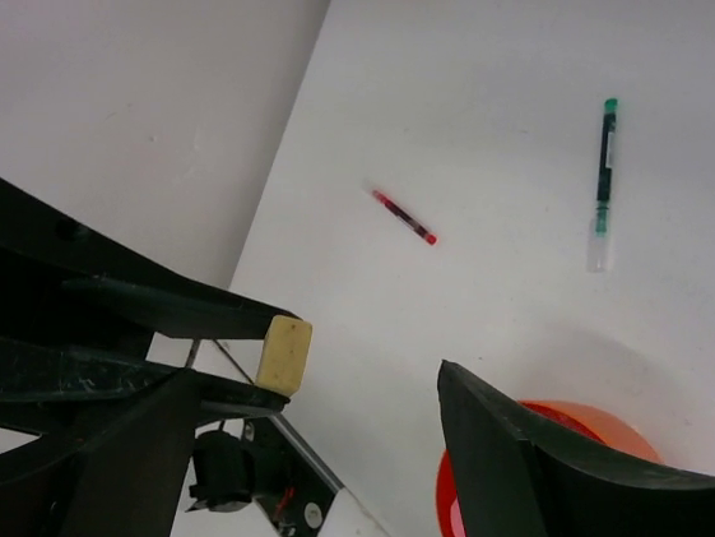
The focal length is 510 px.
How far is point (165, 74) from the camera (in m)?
0.678
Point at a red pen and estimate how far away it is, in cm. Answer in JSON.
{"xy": [377, 194], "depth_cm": 59.9}
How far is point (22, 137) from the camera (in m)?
0.621
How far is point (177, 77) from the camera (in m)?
0.686
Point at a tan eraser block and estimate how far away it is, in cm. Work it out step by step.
Pixel: (287, 343)
Endpoints: (276, 392), (292, 319)
Apparent size = √((292 − 276)² + (392 − 319)²) = 75 px
True size ≈ 2.3 cm
Distance from the camera = focal length × true size / apparent size = 510 × 2.3 / 75 = 15.6 cm
